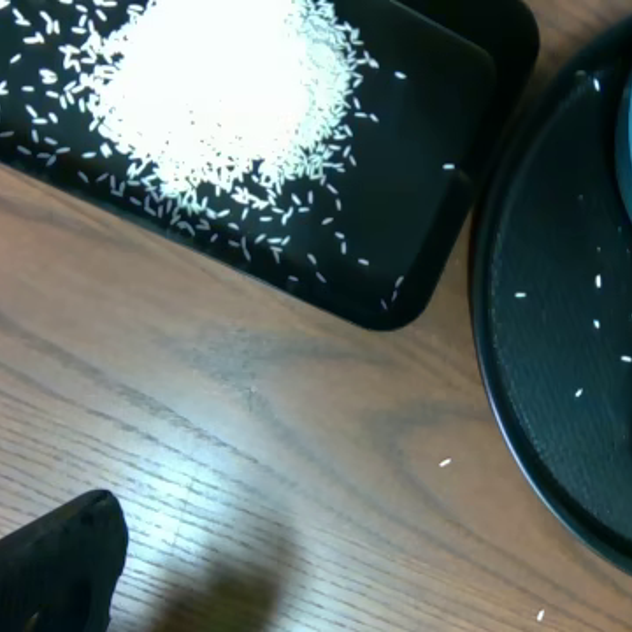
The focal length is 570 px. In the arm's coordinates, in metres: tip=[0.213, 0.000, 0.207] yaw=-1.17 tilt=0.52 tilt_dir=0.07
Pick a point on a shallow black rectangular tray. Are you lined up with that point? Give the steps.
Shallow black rectangular tray: at (457, 43)
Where the gripper would land: (319, 390)
Error right in the picture ≈ 0.074 m
Error up in the picture ≈ 0.197 m
Picture right, in the arm's axes = (cos(yaw), sin(yaw)) = (cos(-1.17), sin(-1.17)) = (0.390, -0.921)
Picture up, in the arm's axes = (-sin(yaw), cos(yaw)) = (0.921, 0.390)
Move = error right × picture right + error up × picture up = 0.074 × (0.390, -0.921) + 0.197 × (0.921, 0.390) = (0.210, 0.009) m
Goal = tip + move = (0.213, 0.000) + (0.210, 0.009) = (0.423, 0.009) m
Distance to move = √(0.210² + 0.009²) = 0.210 m
Lined up (within 0.02 m)? 0.210 ≥ 0.02, so no
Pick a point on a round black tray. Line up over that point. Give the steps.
Round black tray: at (590, 350)
Where the gripper would land: (319, 390)
Error right in the picture ≈ 0.156 m
Error up in the picture ≈ 0.023 m
Picture right, in the arm's axes = (cos(yaw), sin(yaw)) = (cos(-1.17), sin(-1.17)) = (0.390, -0.921)
Picture up, in the arm's axes = (-sin(yaw), cos(yaw)) = (0.921, 0.390)
Move = error right × picture right + error up × picture up = 0.156 × (0.390, -0.921) + 0.023 × (0.921, 0.390) = (0.082, -0.135) m
Goal = tip + move = (0.213, 0.000) + (0.082, -0.135) = (0.295, -0.135) m
Distance to move = √(0.082² + (-0.135)²) = 0.158 m
Already lined up (within 0.02 m)? 0.158 ≥ 0.02, so no
